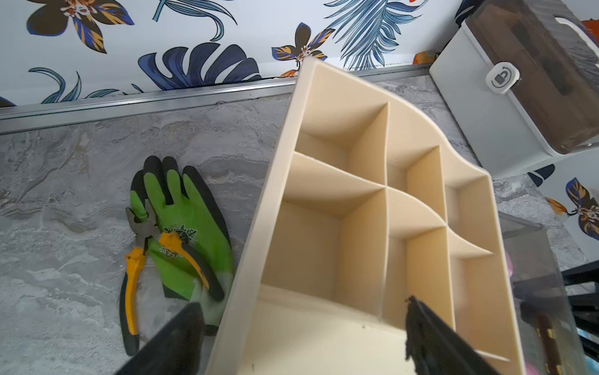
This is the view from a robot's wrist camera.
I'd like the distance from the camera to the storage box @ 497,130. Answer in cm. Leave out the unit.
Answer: 49.8
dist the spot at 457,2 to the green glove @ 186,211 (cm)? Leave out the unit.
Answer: 67.3
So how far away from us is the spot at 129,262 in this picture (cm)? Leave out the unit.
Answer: 30.6
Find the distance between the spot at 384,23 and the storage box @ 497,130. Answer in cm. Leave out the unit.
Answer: 31.2
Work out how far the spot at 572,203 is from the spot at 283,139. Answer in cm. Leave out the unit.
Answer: 81.5
